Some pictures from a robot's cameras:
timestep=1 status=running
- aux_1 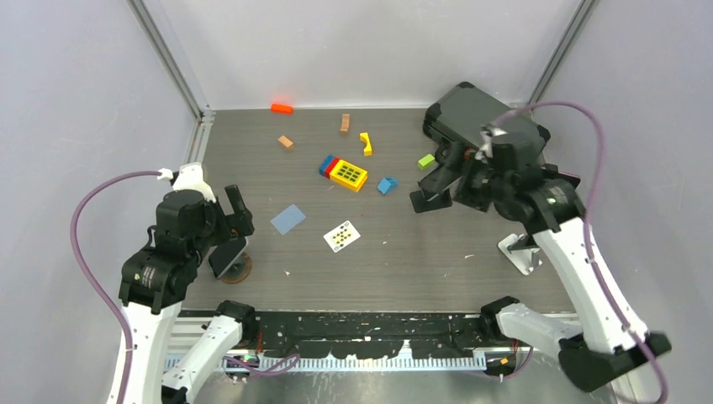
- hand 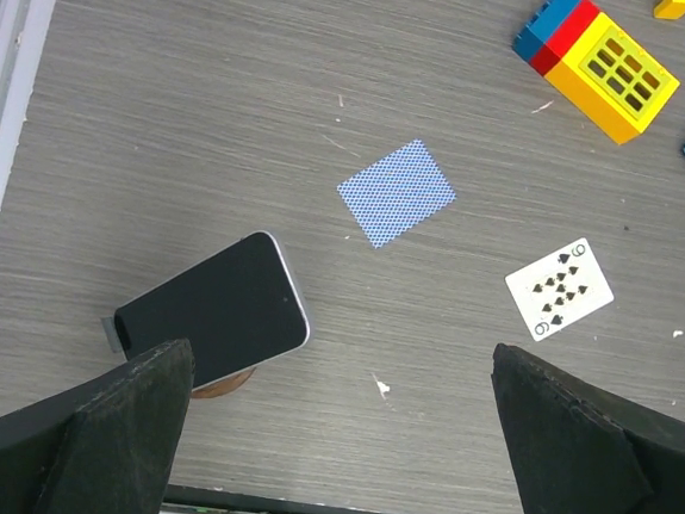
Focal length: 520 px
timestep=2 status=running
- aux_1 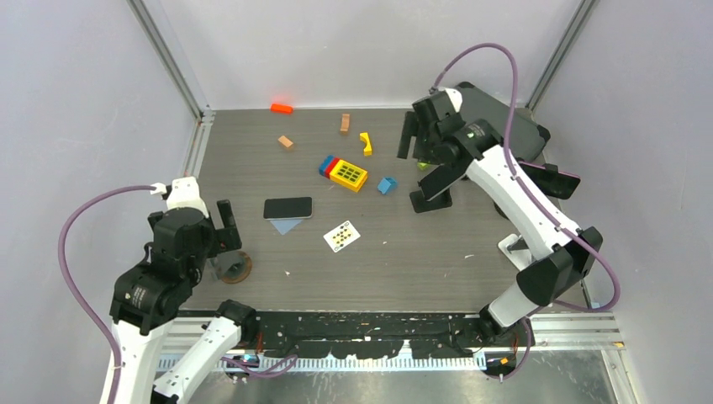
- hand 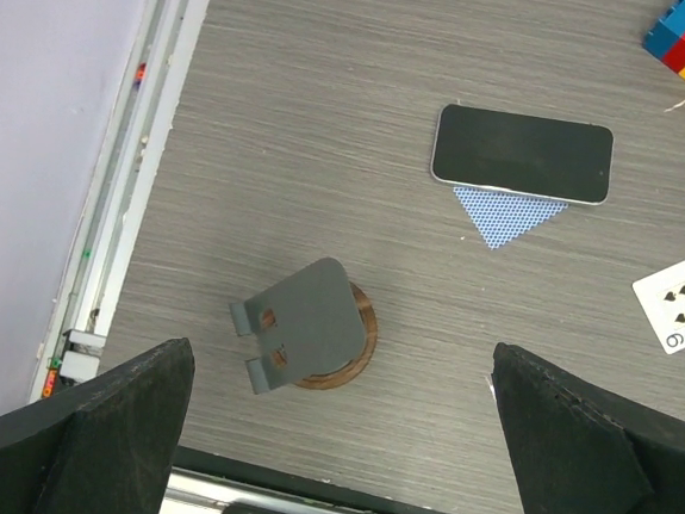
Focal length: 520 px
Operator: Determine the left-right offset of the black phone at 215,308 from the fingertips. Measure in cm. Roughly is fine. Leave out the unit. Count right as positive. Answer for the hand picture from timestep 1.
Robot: -8
